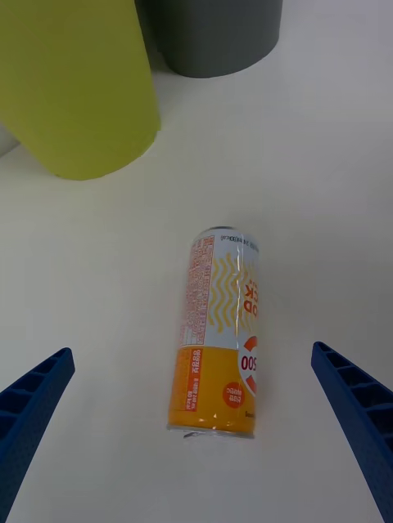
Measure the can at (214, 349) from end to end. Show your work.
Physical span ≈ 13.1 cm
Endpoints: (211, 432), (220, 227)
Span in pixels = √((220 − 211)² + (432 − 227)²) = 205 px
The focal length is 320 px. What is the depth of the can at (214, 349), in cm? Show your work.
Distance from the camera = focal length × physical span ÷ span in pixels = 320 × 13.1 ÷ 205 = 20.4 cm
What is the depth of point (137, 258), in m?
0.295
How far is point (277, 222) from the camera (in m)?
0.280
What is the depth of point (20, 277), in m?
0.317
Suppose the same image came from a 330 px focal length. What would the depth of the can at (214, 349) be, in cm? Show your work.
Distance from the camera = focal length × physical span ÷ span in pixels = 330 × 13.1 ÷ 205 = 21.1 cm
